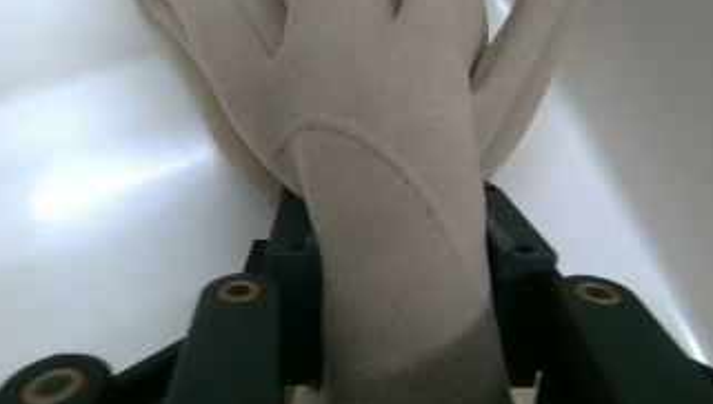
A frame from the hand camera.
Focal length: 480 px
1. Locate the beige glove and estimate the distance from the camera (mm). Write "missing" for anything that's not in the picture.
(376, 140), 84 millimetres
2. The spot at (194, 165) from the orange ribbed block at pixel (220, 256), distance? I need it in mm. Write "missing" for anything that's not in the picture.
missing
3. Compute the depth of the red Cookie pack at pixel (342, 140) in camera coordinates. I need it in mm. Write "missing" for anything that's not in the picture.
missing
